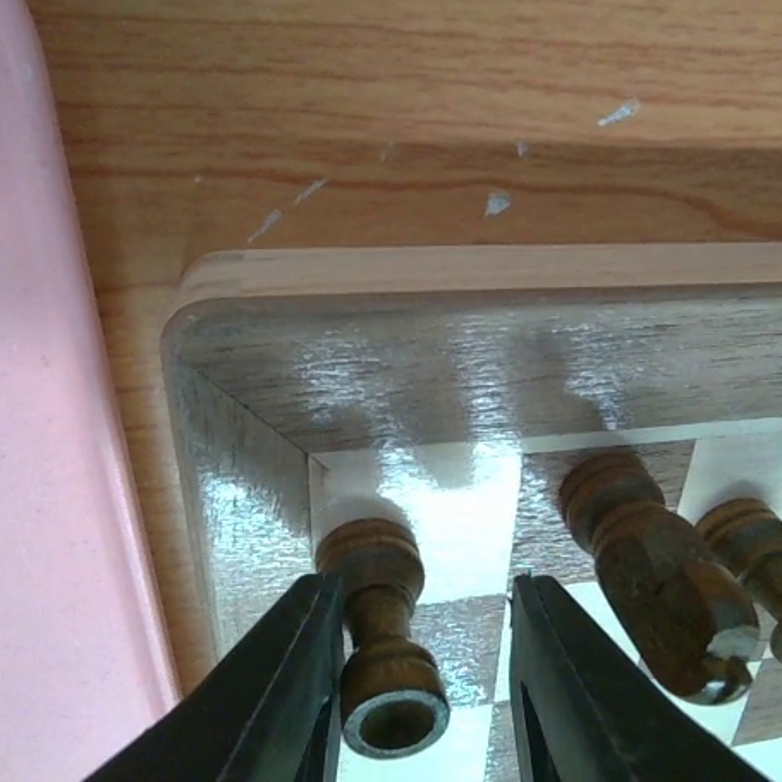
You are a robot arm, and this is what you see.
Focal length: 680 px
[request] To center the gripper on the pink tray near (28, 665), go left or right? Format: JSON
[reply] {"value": "left"}
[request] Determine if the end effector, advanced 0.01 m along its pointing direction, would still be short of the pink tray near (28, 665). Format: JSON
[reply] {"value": true}
